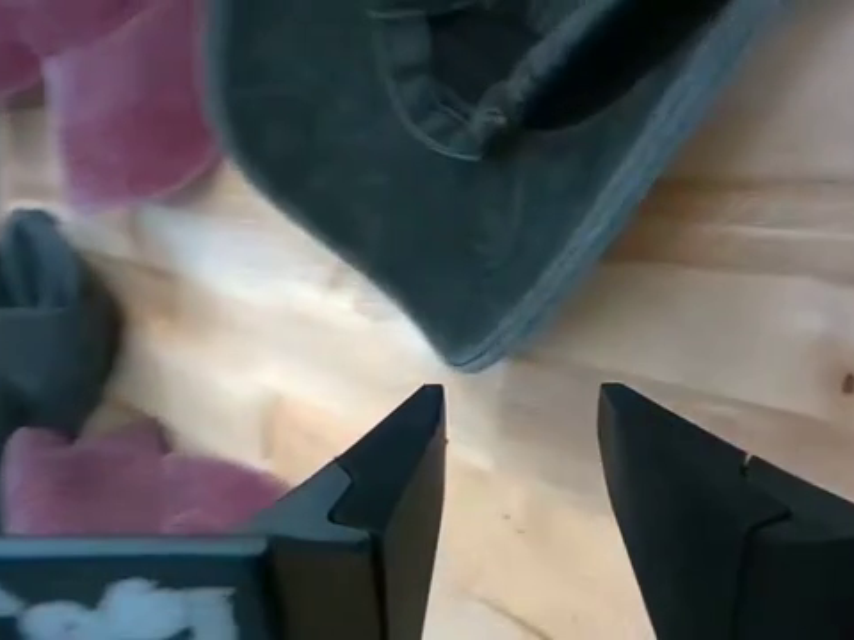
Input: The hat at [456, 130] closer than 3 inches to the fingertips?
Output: no
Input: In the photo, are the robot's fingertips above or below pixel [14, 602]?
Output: above
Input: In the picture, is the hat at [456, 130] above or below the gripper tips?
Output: above
